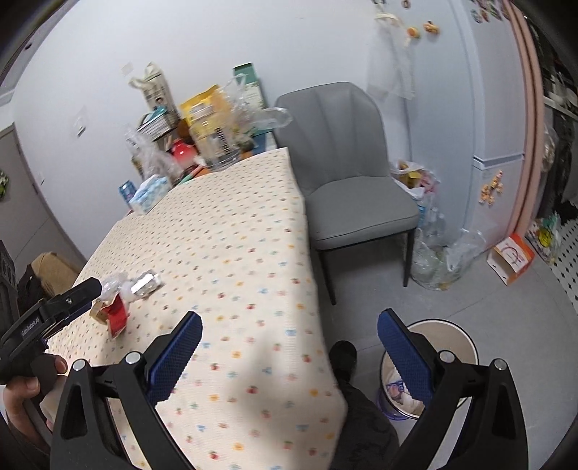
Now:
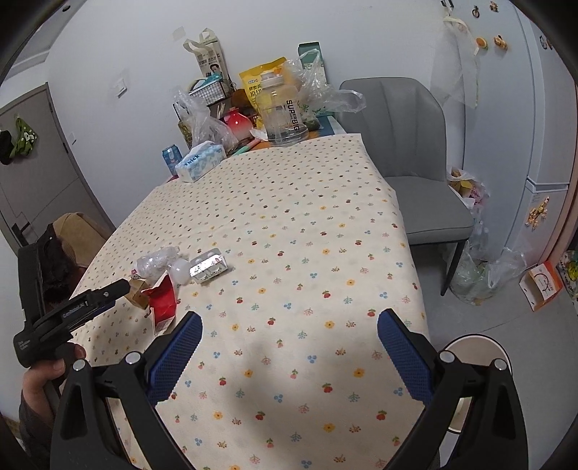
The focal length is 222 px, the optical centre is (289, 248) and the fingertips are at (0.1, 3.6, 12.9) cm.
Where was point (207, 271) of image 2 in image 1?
[144, 288]
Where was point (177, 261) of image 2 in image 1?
[125, 283]
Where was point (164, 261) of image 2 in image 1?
[116, 284]
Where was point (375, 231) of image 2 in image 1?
[268, 238]
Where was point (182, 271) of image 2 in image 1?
[128, 290]
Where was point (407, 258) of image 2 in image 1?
[293, 257]
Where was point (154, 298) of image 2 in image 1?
[111, 314]
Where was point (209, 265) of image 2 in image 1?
[145, 282]
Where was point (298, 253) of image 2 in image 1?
[207, 266]
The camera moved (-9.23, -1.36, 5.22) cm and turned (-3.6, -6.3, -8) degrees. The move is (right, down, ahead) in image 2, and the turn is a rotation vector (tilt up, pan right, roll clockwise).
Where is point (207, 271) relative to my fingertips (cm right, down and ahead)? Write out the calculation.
Match in image 1: (144, 288)
Lens distortion: too large to triangulate
Estimated depth ≈ 24.2 cm
Right of the camera ≈ -9.4 cm
Down from the camera ≈ 2.7 cm
Offset = (right, down, depth) - fingertips = (-9.4, 2.7, 24.2) - (0.1, 3.6, 12.9) = (-9.5, -0.9, 11.3) cm
Would the fingertips close on that exact spot? no
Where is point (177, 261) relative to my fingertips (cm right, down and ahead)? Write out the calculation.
Match in image 1: (125, 283)
Lens distortion: too large to triangulate
Estimated depth ≈ 25.9 cm
Right of the camera ≈ -14.3 cm
Down from the camera ≈ 1.7 cm
Offset = (right, down, depth) - fingertips = (-14.3, 1.7, 25.9) - (0.1, 3.6, 12.9) = (-14.4, -1.9, 13.0) cm
Would the fingertips close on that exact spot? no
